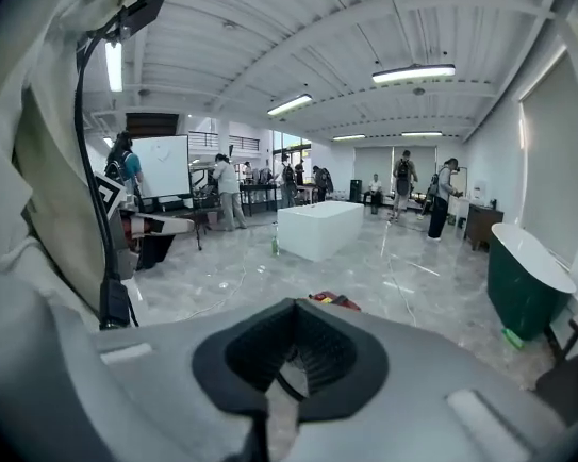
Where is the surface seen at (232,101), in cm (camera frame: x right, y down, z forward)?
(-135.4, -297.1, 297.2)

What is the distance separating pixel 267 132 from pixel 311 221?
559.5 cm

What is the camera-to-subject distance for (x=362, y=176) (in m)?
5.460

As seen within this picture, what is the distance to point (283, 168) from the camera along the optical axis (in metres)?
4.191

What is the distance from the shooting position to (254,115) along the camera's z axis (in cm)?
379.3

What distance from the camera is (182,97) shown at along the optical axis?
2.457 meters

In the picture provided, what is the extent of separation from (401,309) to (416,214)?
5.078m

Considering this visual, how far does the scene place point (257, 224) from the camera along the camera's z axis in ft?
11.920

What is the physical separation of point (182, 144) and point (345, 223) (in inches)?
105.77

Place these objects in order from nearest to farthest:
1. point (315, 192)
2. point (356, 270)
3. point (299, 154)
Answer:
point (356, 270), point (315, 192), point (299, 154)

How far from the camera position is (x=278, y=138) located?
563.0cm

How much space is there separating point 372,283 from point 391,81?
11.283 feet

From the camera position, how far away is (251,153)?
6.171 metres

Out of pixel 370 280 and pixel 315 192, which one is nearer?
pixel 370 280

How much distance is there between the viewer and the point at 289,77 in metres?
2.170

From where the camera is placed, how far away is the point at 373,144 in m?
4.894

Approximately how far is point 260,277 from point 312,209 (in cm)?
121.0

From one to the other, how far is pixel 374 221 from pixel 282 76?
378.1 centimetres

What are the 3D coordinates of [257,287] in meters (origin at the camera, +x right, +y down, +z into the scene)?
(-0.306, 0.546, 1.494)

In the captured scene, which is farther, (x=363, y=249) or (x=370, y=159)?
(x=370, y=159)

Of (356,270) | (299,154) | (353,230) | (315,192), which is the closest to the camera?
(356,270)

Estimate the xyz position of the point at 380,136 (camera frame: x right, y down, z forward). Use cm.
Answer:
(329.4, -337.5, 471.0)

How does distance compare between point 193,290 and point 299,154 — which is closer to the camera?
point 193,290
